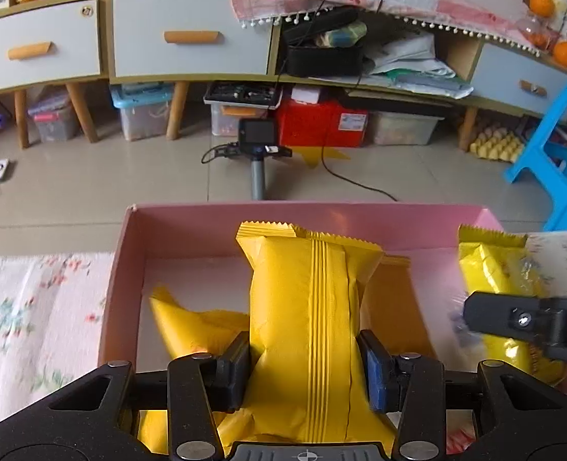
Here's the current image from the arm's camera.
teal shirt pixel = no teal shirt in view
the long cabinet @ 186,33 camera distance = 73.7 cm
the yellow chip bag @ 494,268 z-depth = 15.3 cm
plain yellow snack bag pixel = 311,319
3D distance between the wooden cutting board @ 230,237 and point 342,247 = wooden cutting board not found
